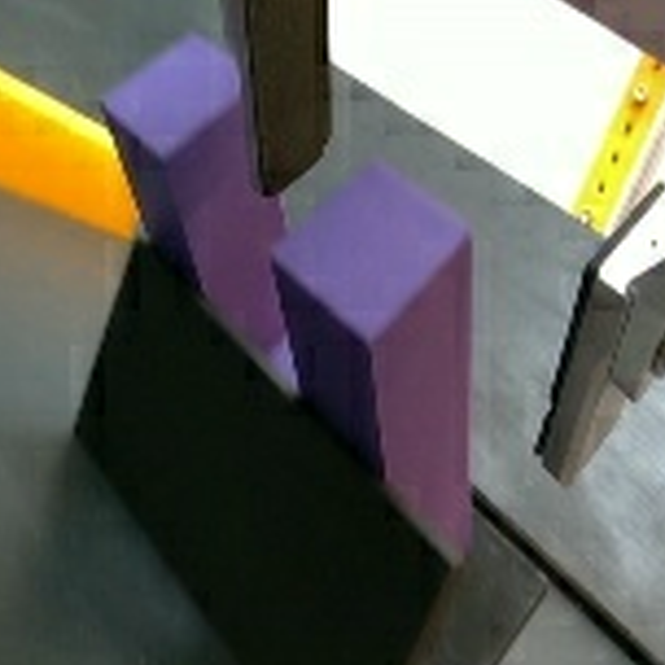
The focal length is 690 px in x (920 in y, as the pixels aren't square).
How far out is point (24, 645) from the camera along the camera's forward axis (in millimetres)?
132

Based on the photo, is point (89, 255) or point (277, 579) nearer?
point (277, 579)

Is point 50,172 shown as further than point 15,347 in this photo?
Yes

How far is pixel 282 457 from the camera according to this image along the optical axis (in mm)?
162

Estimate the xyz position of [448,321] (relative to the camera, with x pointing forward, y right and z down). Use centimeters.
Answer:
(14.9, 2.5, -0.2)

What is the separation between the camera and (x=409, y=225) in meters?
0.142

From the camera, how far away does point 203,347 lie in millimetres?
181

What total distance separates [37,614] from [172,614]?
3.4cm

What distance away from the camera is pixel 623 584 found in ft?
1.105

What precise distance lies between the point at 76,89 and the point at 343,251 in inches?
16.18

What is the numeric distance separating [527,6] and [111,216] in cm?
45.4

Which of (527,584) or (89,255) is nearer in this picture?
(527,584)

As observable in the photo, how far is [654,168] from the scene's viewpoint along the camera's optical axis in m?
0.550

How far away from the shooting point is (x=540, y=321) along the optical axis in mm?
443

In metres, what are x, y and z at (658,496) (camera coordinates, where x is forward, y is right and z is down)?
(0.362, 0.180, 0.067)

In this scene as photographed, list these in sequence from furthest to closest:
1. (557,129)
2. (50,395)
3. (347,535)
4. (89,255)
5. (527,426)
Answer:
(557,129)
(527,426)
(89,255)
(50,395)
(347,535)

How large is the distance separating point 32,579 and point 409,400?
8.7 centimetres

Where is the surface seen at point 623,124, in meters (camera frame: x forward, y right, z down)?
(0.536, 0.229, -0.122)

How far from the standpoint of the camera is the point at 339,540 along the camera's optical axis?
5.92 inches

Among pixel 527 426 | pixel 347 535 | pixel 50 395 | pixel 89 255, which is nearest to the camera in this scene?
pixel 347 535

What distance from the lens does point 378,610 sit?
143 mm

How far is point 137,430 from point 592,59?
572mm

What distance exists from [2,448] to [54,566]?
0.039 m
